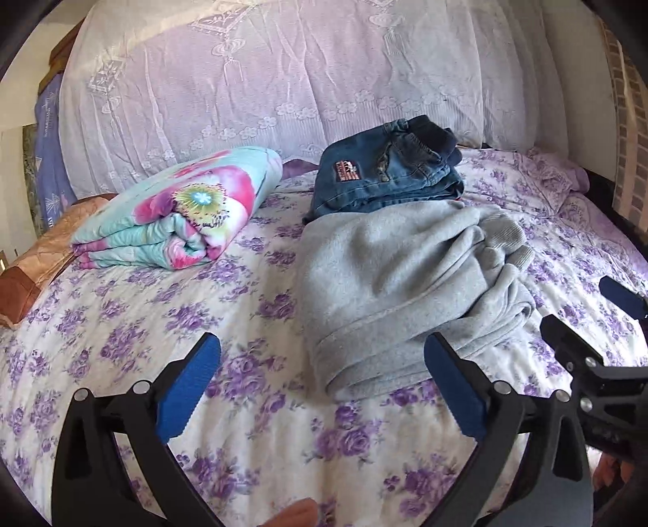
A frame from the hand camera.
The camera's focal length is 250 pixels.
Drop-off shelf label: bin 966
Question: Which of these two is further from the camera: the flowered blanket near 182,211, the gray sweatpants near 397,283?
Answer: The flowered blanket.

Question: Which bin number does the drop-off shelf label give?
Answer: The label gives bin 966.

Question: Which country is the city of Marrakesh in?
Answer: Morocco

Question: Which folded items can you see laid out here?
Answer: A turquoise and pink floral blanket, blue denim, and a grey garment

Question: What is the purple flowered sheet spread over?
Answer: The bed

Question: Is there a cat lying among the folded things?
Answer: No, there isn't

